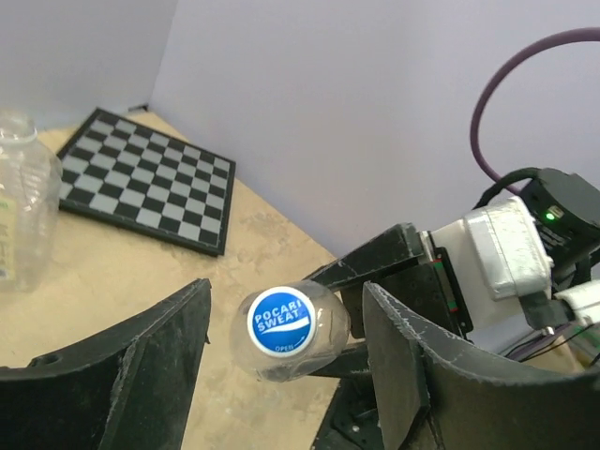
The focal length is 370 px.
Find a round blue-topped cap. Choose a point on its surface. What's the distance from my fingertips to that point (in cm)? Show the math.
Where the fingertips would meet: at (285, 288), depth: about 14.8 cm
Round blue-topped cap: at (282, 321), depth: about 15.3 cm
Forward = object depth - fingertip depth = 15.3 - 14.8 = 0.5 cm
Right of the fingertips: about -0.2 cm
Down from the fingertips: about 1.5 cm
Straight-line distance = sqrt(forward^2 + right^2 + down^2) = sqrt(0.5^2 + (-0.2)^2 + 1.5^2) = 1.6 cm
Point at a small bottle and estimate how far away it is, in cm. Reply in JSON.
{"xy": [30, 168], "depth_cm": 36.9}
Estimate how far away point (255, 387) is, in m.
0.528
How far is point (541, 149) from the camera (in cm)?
62.7
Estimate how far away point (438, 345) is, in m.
0.084
